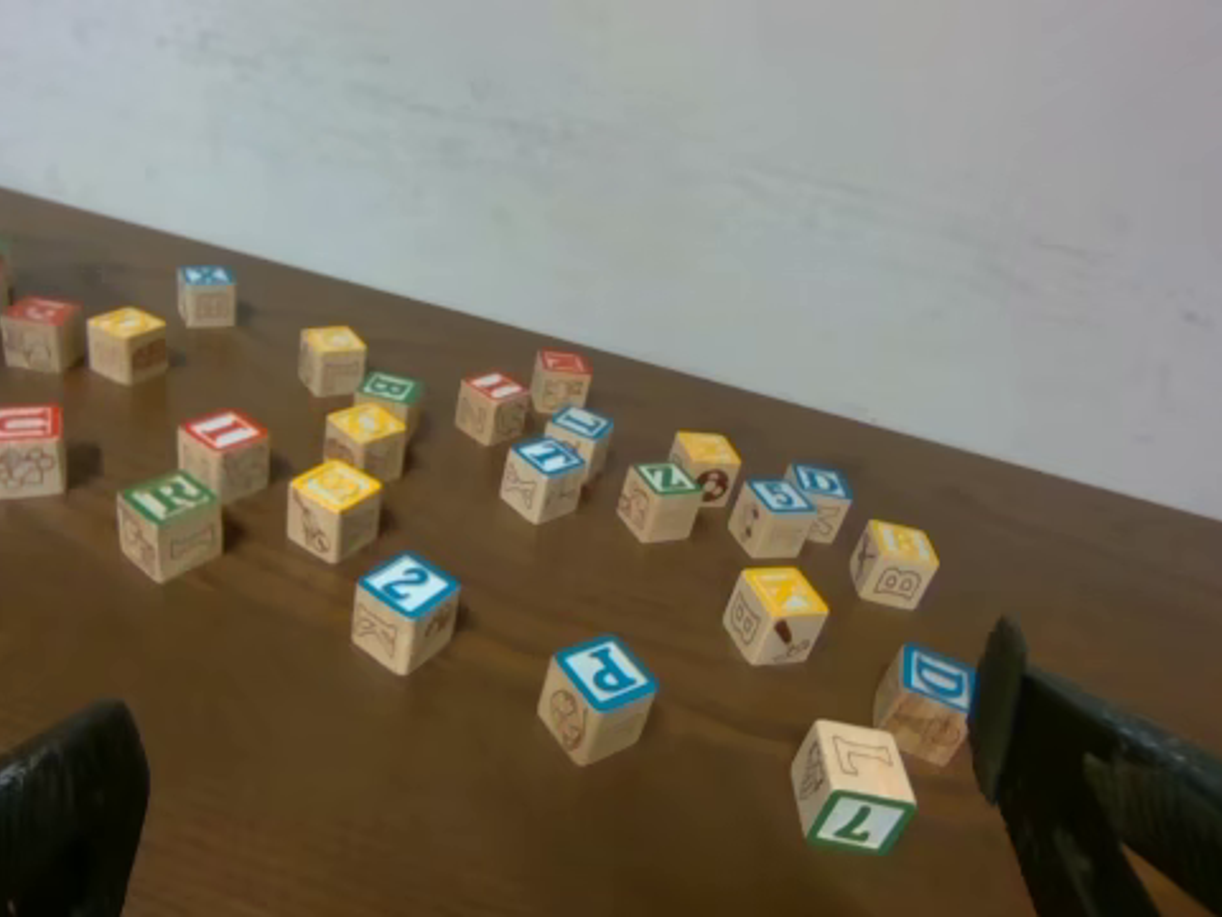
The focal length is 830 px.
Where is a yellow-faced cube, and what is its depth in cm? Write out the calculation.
Pixel: (894, 556)
Opposite edges: (884, 601), (903, 527)
Apparent span = √((903 − 884)² + (601 − 527)²) = 76 px
True span ≈ 3.9 cm
Distance from the camera = focal length × true span / apparent span = 830 × 3.9 / 76 = 42.6 cm
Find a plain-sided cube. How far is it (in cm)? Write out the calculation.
Pixel: (849, 780)
Opposite edges: (854, 727), (854, 849)
Apparent span = 849 − 727 = 122 px
True span ≈ 4.1 cm
Distance from the camera = focal length × true span / apparent span = 830 × 4.1 / 122 = 27.9 cm
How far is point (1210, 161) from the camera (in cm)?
48.1
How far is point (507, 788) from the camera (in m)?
0.286
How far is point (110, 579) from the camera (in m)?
0.332
